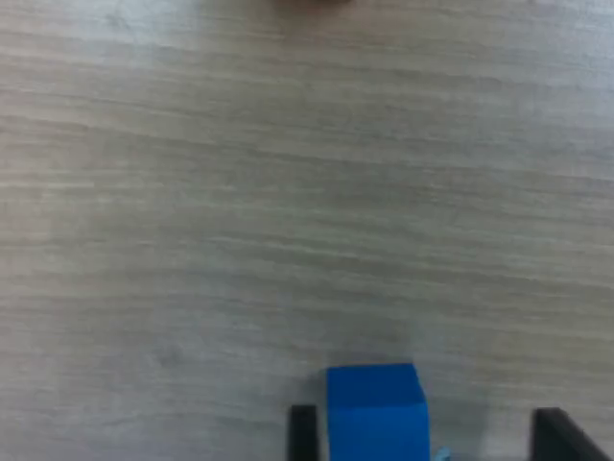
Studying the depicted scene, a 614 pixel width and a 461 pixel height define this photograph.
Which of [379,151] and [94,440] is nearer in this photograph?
[379,151]

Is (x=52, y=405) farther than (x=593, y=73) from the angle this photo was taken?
Yes

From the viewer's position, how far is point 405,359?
0.173 m

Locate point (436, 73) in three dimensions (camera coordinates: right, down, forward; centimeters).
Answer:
(3.4, -4.2, 15.6)

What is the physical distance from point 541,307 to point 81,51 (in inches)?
5.73

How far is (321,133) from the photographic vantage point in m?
0.161

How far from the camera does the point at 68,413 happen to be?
181 millimetres

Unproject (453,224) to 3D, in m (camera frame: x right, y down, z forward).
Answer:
(0.041, -0.002, 0.165)

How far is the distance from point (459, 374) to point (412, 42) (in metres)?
0.095

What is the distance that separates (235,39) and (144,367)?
0.323 ft

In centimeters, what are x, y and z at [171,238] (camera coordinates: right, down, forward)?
(-3.9, 0.2, 16.8)

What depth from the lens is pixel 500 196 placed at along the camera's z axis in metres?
0.162

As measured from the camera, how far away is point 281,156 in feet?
0.532

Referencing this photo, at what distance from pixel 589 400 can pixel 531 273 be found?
0.142 ft

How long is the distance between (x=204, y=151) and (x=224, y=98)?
0.051 feet

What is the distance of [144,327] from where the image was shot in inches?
6.86

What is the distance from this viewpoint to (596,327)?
0.169m

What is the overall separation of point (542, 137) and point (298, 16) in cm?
7.2

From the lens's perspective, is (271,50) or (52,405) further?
(52,405)

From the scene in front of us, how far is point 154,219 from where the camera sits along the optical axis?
0.167 meters

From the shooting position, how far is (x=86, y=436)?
0.182m
